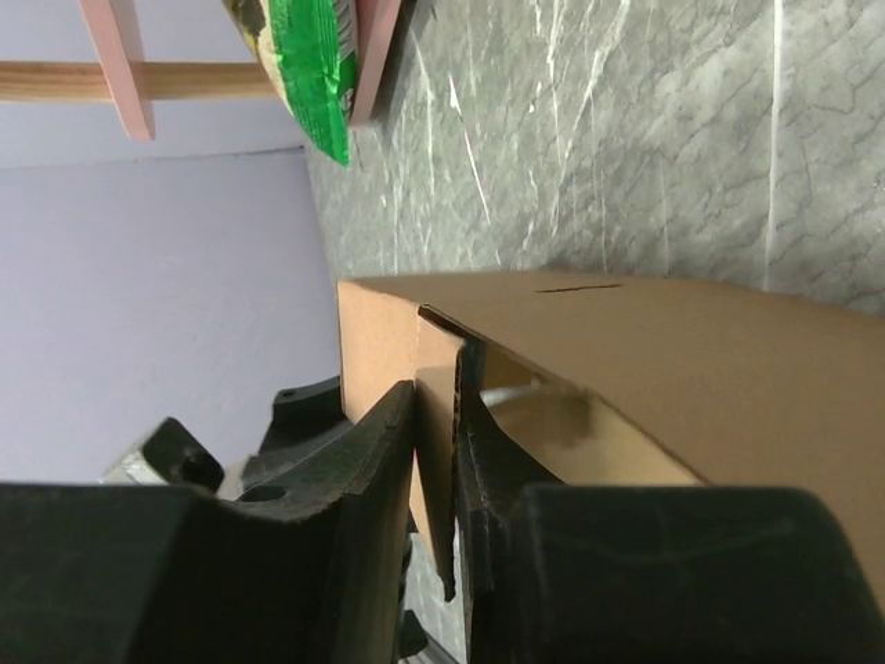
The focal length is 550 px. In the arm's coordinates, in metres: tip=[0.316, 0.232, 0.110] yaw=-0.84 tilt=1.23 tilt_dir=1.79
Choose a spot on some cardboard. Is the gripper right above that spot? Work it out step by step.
Cardboard: at (674, 381)
Spot straight below the gripper: (709, 340)
Gap right in the picture ~ 0.063 m, ignoring height (the point only appears left of the landing spot because of the viewpoint)
Gap up in the picture ~ 0.031 m, ignoring height (the point only appears below the landing spot because of the viewpoint)
Picture right, in the arm's axes = (cos(yaw), sin(yaw)) = (cos(-0.84), sin(-0.84)) = (0.667, -0.745)
Picture up, in the arm's axes = (-sin(yaw), cos(yaw)) = (0.745, 0.667)
Move = gap right * picture right + gap up * picture up = 0.063 * (0.667, -0.745) + 0.031 * (0.745, 0.667) = (0.065, -0.026) m
Target = tip + move = (0.316, 0.232) + (0.065, -0.026) = (0.381, 0.206) m
Length of the move = sqrt(0.065**2 + (-0.026)**2) = 0.070 m
Lined up (within 0.02 m)? 0.070 >= 0.02, so no
